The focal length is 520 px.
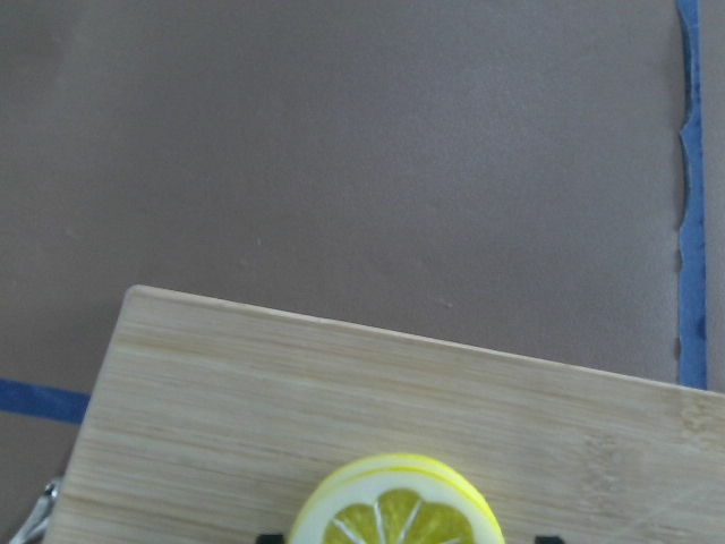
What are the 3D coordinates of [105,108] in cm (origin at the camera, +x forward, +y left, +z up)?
(20.8, 10.2, 6.4)

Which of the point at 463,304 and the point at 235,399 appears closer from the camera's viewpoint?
the point at 235,399

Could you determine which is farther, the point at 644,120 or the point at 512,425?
the point at 644,120

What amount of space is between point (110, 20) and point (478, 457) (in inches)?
8.77

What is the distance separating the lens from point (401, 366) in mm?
159

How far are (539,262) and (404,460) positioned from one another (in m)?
0.10

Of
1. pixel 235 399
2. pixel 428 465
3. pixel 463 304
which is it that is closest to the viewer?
pixel 428 465

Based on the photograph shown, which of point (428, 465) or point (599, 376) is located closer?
point (428, 465)

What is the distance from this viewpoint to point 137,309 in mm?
163

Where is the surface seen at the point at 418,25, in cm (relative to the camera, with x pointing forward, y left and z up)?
(22.2, -2.3, 10.4)

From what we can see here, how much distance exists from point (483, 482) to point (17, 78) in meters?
0.23

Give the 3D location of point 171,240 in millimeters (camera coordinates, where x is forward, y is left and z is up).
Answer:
(192, 70, 11)

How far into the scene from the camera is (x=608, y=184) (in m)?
0.20

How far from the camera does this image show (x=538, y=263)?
19.2 cm

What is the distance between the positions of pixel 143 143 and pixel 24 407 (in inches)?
4.06

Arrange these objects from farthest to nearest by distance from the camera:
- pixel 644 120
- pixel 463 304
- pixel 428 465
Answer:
pixel 644 120 > pixel 463 304 > pixel 428 465

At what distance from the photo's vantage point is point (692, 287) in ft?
0.62

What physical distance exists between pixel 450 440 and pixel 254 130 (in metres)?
0.14

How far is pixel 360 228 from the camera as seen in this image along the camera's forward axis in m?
0.20

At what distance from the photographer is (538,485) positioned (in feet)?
0.49

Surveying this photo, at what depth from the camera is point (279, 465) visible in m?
0.15

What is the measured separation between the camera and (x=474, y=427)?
0.506 ft

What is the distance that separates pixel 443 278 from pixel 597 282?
2.21 inches
